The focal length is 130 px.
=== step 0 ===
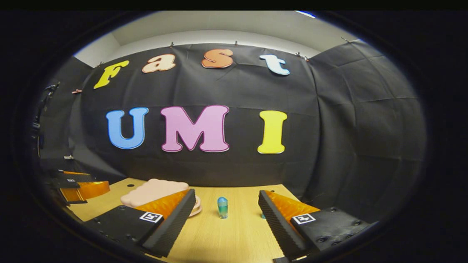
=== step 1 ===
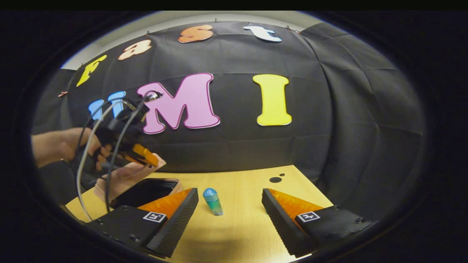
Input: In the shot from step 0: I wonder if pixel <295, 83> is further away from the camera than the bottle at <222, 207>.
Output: yes
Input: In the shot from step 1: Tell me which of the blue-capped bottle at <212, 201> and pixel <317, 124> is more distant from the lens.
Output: pixel <317, 124>
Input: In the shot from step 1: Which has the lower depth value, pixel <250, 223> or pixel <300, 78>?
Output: I'd say pixel <250, 223>.
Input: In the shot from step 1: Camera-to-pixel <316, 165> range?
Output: Somewhere near 63.4cm.
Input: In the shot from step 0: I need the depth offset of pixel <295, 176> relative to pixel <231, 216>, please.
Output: About 31.4cm further away.
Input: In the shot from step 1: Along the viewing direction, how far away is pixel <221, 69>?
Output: The depth is 46.3cm.
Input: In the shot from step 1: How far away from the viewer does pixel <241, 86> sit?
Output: Approximately 48.7cm.
